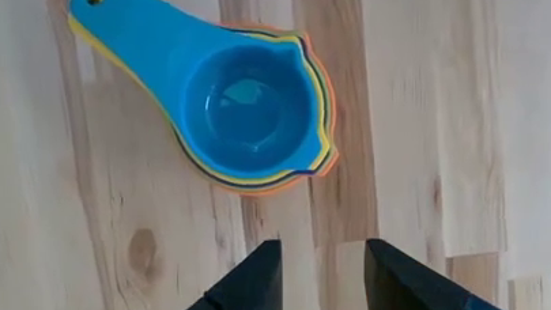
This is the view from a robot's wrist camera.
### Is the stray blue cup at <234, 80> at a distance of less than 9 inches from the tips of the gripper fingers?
yep

